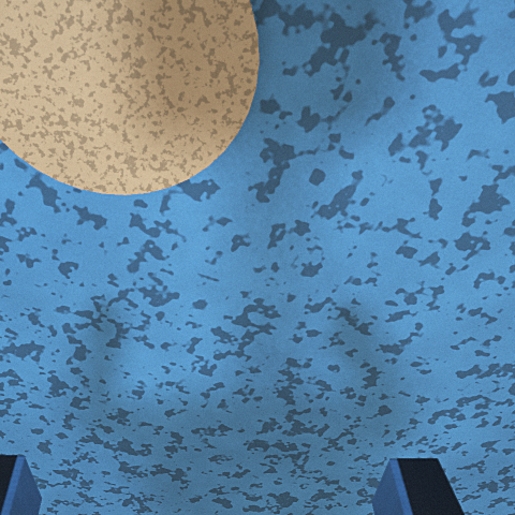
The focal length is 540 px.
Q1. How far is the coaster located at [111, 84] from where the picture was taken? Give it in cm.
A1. From the lens, the coaster located at [111, 84] is about 17 cm away.

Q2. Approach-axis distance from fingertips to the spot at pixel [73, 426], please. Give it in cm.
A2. Along the tool axis, the spot at pixel [73, 426] sits beyond the tool tip by 11 cm.

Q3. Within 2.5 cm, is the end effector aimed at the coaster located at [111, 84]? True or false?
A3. false

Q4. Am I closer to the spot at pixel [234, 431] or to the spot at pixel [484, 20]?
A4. Between the spot at pixel [234, 431] and the spot at pixel [484, 20], the end effector is closest to the spot at pixel [484, 20].

